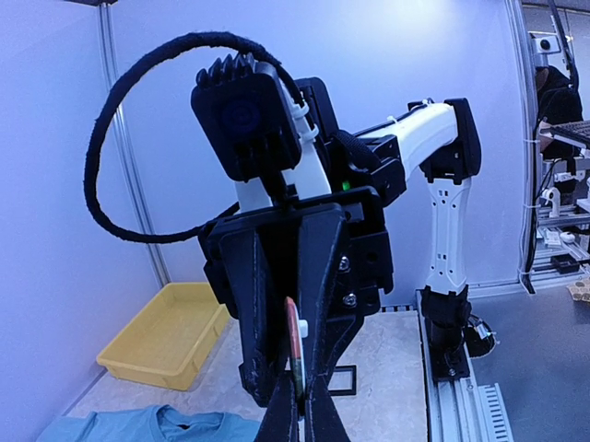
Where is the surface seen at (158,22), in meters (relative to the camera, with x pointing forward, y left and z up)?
(0.682, 0.356, 0.514)

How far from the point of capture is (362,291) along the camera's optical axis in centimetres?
16.2

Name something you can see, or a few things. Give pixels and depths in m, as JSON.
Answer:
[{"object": "yellow tray", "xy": [166, 336], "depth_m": 0.763}]

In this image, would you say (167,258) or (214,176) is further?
(167,258)

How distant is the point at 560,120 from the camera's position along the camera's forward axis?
522 mm

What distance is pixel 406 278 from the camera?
786mm

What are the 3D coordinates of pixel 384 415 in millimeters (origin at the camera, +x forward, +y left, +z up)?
(452, -145, -316)

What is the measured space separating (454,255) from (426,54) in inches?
16.67

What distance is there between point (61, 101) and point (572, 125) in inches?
45.87

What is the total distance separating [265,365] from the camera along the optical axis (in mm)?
105

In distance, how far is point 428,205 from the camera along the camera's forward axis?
710mm

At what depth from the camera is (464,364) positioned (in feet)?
1.641

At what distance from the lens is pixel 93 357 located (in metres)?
0.639

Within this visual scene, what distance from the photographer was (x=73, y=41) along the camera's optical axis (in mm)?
616

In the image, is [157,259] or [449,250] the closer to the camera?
[449,250]

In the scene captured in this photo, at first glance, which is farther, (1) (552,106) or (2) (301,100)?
(1) (552,106)

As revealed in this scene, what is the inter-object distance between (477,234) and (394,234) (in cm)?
20.8

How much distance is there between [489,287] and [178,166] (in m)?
0.863
